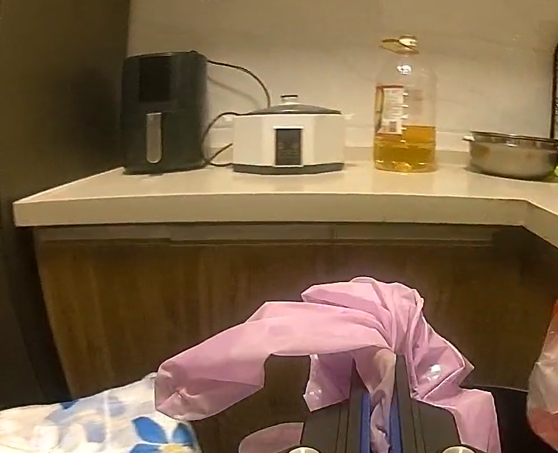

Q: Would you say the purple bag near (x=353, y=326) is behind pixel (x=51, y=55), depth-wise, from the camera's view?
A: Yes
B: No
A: B
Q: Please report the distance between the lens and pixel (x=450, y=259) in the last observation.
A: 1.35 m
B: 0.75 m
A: B
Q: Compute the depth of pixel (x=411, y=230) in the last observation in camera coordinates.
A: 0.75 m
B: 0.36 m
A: A
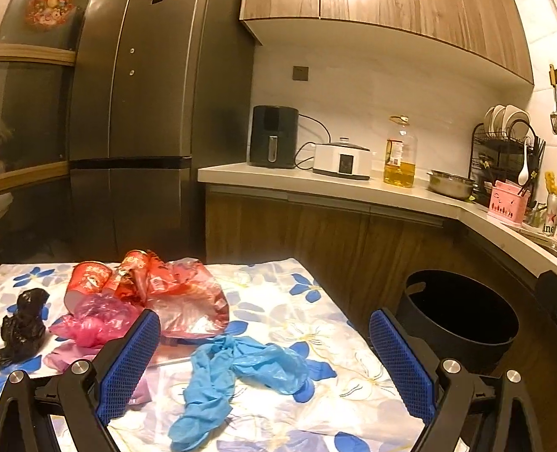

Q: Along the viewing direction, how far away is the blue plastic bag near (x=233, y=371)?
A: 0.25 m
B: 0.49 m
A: A
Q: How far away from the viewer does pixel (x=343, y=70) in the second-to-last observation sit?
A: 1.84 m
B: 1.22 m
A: B
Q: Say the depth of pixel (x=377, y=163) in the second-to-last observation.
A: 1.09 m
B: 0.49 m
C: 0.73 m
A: A
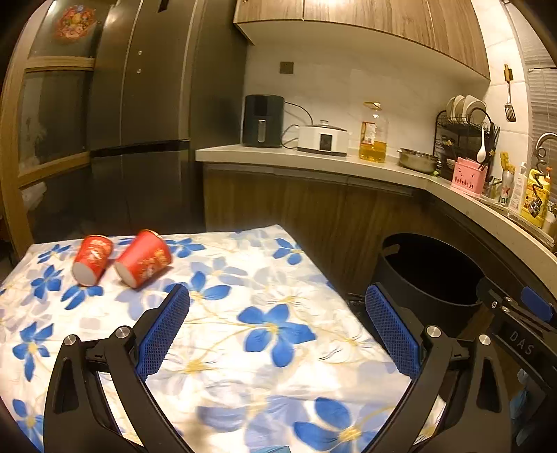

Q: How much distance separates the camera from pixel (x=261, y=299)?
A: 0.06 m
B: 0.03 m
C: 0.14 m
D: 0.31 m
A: D
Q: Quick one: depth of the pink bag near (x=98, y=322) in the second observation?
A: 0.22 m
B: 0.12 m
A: A
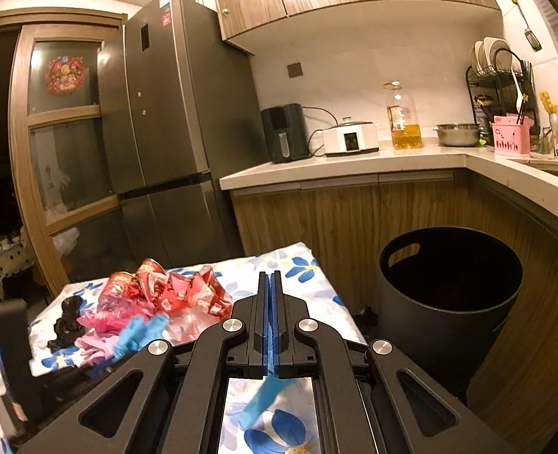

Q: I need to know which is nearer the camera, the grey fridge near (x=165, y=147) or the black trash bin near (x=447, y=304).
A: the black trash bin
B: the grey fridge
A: A
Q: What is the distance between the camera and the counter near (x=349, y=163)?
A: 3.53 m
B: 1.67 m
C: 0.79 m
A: C
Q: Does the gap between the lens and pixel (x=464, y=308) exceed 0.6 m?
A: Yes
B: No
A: B
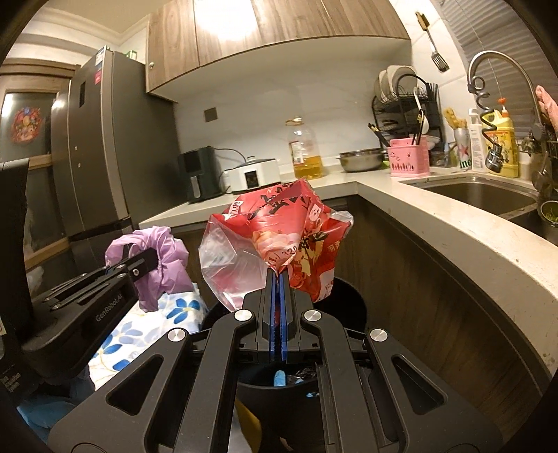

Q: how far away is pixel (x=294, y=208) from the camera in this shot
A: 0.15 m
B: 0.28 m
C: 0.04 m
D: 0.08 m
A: A
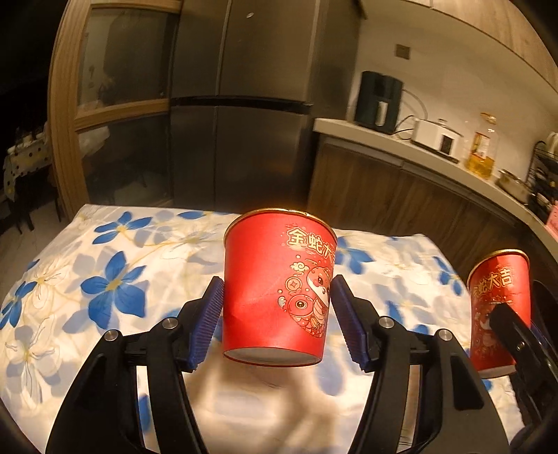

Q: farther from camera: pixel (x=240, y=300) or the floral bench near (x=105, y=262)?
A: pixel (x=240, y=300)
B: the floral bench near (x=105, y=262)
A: B
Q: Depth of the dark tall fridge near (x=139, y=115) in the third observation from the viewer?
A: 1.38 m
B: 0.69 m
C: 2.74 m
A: B
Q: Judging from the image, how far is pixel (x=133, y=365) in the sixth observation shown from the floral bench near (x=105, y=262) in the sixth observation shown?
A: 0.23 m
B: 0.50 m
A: A
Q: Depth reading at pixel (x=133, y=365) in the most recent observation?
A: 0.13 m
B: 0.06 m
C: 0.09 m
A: B
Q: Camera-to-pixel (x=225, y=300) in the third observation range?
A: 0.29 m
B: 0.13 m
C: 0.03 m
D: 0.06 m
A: A
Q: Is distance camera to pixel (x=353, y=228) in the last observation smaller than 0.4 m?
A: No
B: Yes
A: A
